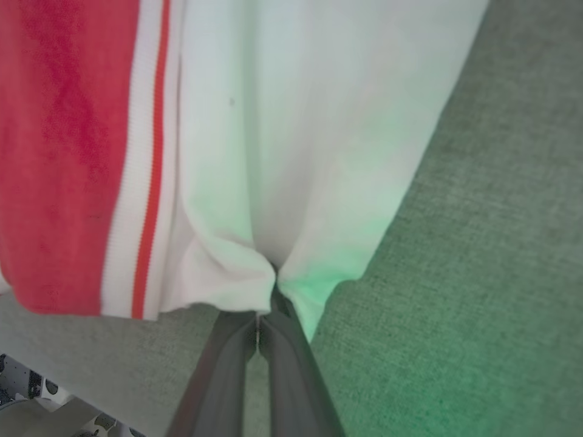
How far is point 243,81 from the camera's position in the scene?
0.070 m

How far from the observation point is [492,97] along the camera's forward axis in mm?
70

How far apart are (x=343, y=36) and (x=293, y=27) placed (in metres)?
0.011

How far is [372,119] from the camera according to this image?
6.6 cm

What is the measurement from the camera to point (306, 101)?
6.8 cm

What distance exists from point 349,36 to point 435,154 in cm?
3.3

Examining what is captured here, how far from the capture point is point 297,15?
2.64 inches

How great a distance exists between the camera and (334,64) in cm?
6.5

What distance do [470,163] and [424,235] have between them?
0.019 metres

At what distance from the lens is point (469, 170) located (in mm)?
74

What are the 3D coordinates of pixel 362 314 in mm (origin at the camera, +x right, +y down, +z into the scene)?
(19, 26, 84)

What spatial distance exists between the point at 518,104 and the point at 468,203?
2.3 cm

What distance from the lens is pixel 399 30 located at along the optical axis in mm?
64

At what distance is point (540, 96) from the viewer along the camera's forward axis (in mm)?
68

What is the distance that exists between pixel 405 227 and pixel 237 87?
0.172 feet

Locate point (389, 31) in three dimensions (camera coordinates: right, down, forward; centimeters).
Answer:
(2.0, -3.8, 6.3)

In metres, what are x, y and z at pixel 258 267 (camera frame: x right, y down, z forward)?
(-0.008, 0.012, 0.075)
